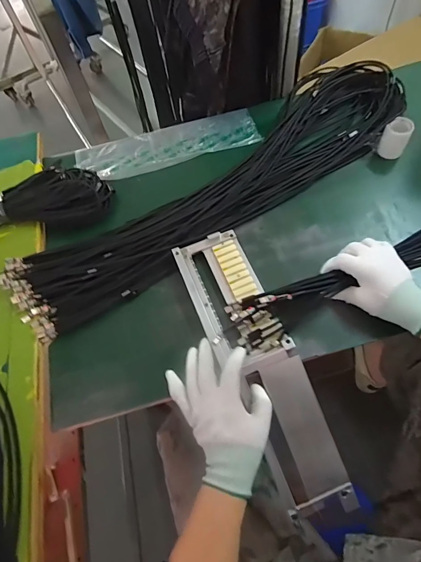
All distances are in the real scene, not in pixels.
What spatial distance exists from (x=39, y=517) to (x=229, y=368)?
270 mm

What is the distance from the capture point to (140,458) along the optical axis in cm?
107.2

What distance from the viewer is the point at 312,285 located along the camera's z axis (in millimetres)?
469

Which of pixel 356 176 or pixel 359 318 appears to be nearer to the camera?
pixel 359 318

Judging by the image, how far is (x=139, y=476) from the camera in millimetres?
1047

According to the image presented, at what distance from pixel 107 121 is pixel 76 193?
1212 mm

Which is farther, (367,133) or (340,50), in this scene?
(340,50)

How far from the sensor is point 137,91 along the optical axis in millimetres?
1145

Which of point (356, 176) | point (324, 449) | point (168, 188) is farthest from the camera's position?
point (168, 188)

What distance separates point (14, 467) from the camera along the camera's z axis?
0.41m

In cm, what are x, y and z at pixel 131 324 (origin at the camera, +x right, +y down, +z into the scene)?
(-11.6, 6.4, 51.0)

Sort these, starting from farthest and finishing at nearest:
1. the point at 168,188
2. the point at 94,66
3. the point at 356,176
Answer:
1. the point at 94,66
2. the point at 168,188
3. the point at 356,176

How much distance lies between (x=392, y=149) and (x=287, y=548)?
62.0 cm

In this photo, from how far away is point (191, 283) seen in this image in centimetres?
50.0

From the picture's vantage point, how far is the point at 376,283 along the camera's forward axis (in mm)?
433

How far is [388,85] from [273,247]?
0.36 meters

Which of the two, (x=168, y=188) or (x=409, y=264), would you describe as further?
(x=168, y=188)

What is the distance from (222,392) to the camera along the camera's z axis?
0.41 m

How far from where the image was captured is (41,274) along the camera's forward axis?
0.51 meters

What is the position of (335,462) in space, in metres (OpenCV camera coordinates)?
(0.156, 0.226, 0.435)

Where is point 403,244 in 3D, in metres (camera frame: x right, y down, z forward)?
(0.283, -0.053, 0.513)

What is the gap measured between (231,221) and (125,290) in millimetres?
195

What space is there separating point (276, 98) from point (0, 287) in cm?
60.3
